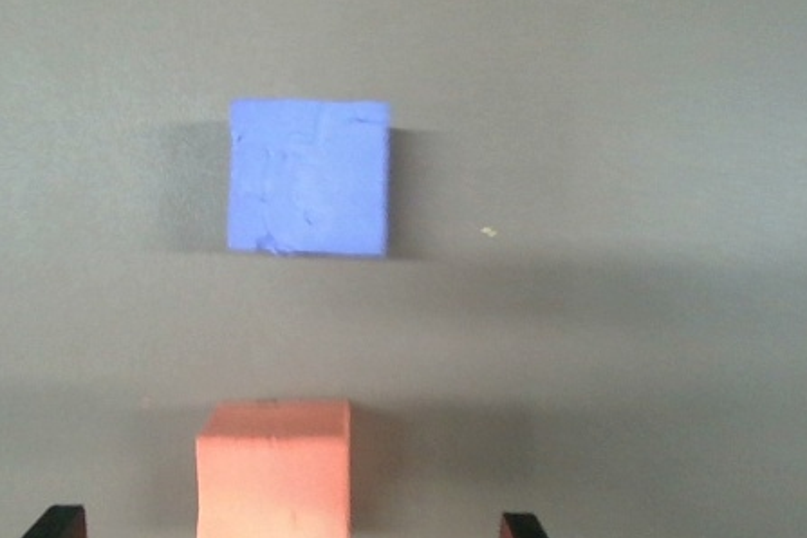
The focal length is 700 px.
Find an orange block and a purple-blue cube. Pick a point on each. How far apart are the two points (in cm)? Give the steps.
Orange block: at (269, 457), depth ≈ 28.3 cm
Purple-blue cube: at (309, 159), depth ≈ 27.3 cm
Difference across the image ≈ 12.0 cm
Depth difference = 28.3 - 27.3 = 1.0 cm
Total distance = √(difference across the image² + depth difference²) = √(12.0² + 1.0²) = 12.0 cm
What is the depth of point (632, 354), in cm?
33.5
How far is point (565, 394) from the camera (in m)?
0.337
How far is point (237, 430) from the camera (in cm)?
29.9
